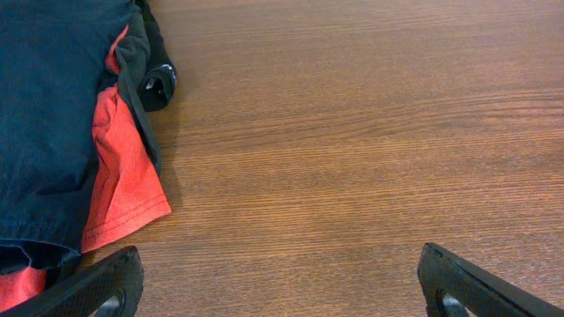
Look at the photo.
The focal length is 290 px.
Q1. Say the depth of the navy garment at pixel <44, 105>.
A1. 0.237 meters

Q2. Must the jaws be moved left so they line up with the navy garment at pixel <44, 105>?
A2. Yes

